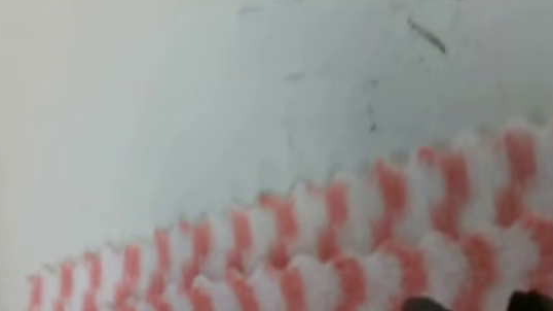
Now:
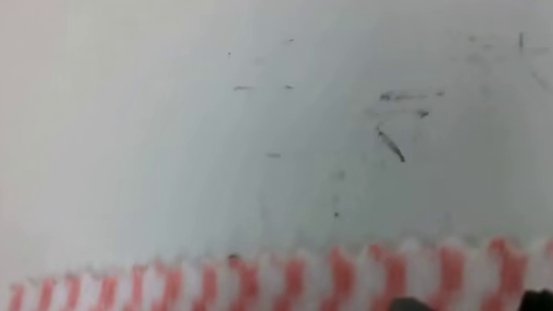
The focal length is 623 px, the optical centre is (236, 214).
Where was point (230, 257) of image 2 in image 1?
[261, 197]
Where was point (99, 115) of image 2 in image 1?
[95, 79]
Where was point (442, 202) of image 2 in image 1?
[496, 84]
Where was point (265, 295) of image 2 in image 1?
[307, 229]
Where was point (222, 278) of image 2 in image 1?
[255, 222]
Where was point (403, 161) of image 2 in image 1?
[444, 51]
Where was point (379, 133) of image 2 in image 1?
[412, 25]
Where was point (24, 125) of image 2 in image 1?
[18, 107]
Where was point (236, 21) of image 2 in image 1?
out of view
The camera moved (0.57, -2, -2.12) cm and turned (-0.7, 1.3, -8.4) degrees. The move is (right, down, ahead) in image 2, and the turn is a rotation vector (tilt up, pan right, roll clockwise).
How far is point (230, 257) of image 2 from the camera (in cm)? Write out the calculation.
Same point in image 1: (261, 197)
Lens distortion: small
Corrected for the turn = (261, 197) rotated by (0.7, -1.3, 8.4) degrees = (250, 192)
Shift in y = 192 - 257 = -65 px
Pixels from centre = 192 - 214 = -22 px
Depth = (focal length · move down - pixels from centre · move ahead) / shift = (623 · (-2) - (-22) · (-2.12)) / (-65) = (-1246 - 46.64) / (-65) = -1292.64 / (-65) = 19.9 cm
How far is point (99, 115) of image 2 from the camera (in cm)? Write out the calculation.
Same point in image 1: (95, 79)
Lens distortion: small
Corrected for the turn = (95, 79) rotated by (0.7, -1.3, 8.4) degrees = (102, 50)
Shift in y = 50 - 115 = -65 px
Pixels from centre = 50 - 214 = -164 px
Depth = (focal length · move down - pixels from centre · move ahead) / shift = (623 · (-2) - (-164) · (-2.12)) / (-65) = (-1246 - 347.68) / (-65) = -1593.68 / (-65) = 24.5 cm
